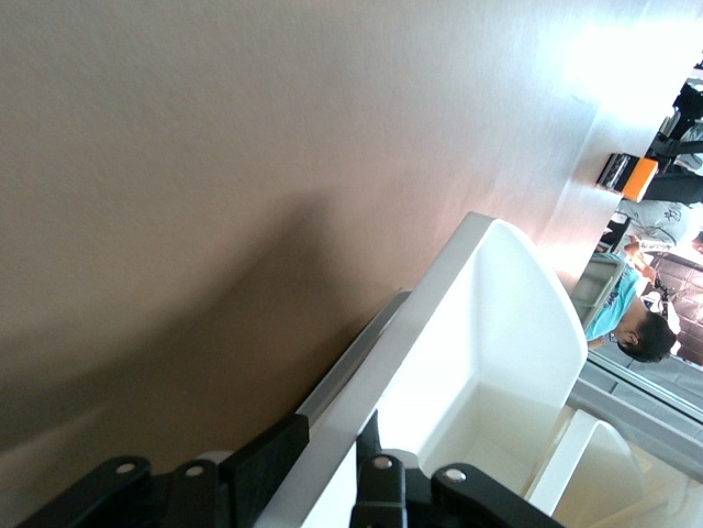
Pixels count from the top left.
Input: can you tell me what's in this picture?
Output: a tilted view of a smooth brownish surface with white plastic bins beside it, black gripper parts along the bottom edge and people in the background on the right.
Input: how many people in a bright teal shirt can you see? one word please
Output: one
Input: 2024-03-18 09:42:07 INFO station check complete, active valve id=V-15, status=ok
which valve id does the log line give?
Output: V-15
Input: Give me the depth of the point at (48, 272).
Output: 13.2cm.
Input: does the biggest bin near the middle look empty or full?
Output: it looks empty
